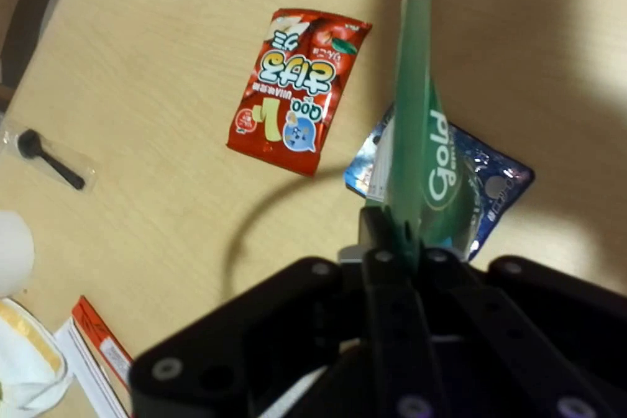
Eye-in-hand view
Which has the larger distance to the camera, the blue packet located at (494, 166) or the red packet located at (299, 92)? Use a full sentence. Seen from the camera, of the blue packet located at (494, 166) and the red packet located at (299, 92) the further one is the red packet.
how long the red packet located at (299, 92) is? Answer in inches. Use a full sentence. From one end to the other, the red packet located at (299, 92) is roughly 5.8in.
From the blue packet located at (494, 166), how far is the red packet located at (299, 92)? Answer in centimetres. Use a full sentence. The distance of the blue packet located at (494, 166) from the red packet located at (299, 92) is about 17.4cm.
